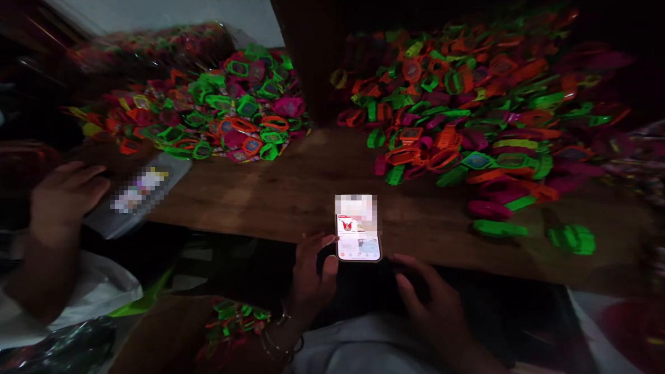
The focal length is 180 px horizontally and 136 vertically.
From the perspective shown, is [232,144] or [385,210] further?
[232,144]

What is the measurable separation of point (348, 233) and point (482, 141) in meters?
0.315

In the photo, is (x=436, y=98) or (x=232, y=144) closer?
(x=232, y=144)

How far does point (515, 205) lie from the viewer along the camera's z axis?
289 millimetres

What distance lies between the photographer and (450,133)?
31.7cm

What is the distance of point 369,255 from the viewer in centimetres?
28.6

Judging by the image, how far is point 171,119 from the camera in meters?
0.437

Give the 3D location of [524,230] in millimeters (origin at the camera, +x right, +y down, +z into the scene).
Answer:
(282, 86, 270)

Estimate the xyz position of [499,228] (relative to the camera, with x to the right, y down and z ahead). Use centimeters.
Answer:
(25.1, 8.4, 27.5)

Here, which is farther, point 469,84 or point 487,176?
point 469,84

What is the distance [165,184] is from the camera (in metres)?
0.414

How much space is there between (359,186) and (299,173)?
0.450ft

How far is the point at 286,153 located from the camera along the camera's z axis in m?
0.421

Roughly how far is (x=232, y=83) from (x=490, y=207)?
0.612 meters

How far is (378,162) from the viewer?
35.5 centimetres

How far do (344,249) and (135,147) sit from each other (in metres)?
0.698

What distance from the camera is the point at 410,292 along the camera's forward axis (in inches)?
8.97

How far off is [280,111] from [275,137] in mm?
75

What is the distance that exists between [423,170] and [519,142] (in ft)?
0.501

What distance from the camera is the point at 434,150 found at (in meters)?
0.348

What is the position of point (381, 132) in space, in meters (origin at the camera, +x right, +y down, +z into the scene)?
(0.107, -0.159, 0.392)
